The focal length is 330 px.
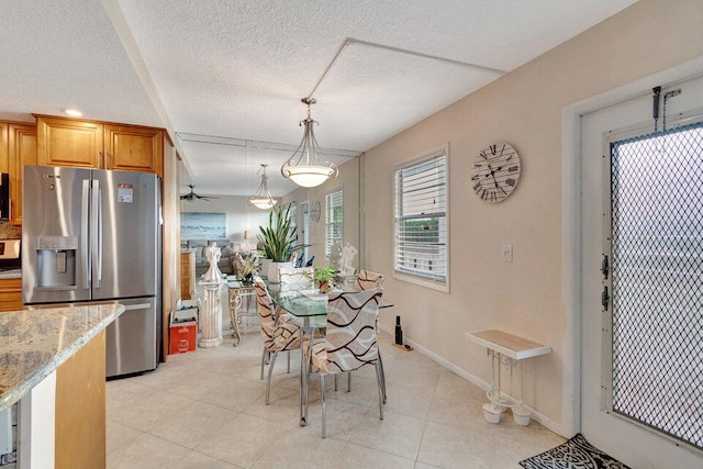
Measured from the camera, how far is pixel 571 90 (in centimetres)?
209

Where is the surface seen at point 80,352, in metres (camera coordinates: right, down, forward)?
(-1.06, 0.46, 1.29)

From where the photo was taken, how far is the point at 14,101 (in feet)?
8.59

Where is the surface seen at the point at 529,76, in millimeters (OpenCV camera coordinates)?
(1285, -1138, 2365)

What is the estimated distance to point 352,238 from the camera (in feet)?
15.9

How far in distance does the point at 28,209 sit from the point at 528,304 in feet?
13.2

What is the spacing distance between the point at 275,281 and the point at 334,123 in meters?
1.86

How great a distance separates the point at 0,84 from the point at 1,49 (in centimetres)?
64

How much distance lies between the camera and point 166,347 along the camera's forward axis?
3365mm

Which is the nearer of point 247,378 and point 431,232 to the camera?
point 247,378

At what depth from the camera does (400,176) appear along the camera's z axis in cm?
407

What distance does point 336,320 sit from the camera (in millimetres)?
2137

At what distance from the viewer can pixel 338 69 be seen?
2.48 meters

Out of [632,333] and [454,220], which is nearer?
[632,333]

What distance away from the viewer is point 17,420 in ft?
2.99

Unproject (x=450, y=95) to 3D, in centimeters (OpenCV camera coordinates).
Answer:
(89, -125, 293)

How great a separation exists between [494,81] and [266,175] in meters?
2.97

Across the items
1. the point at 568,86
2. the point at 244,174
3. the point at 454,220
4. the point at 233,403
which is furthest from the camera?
the point at 244,174

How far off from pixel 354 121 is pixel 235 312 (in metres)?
2.58

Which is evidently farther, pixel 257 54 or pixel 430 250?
pixel 430 250

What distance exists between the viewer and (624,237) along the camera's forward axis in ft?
6.13

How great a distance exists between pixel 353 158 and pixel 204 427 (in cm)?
378

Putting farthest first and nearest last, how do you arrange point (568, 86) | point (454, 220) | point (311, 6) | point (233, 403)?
1. point (454, 220)
2. point (233, 403)
3. point (568, 86)
4. point (311, 6)
